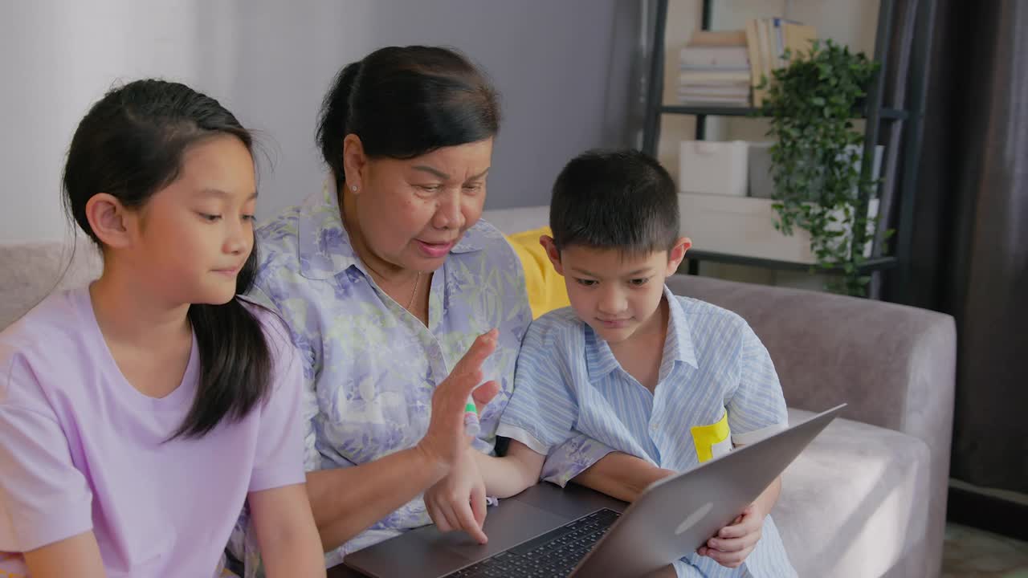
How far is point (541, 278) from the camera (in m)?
1.896
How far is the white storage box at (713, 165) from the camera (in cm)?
316.8
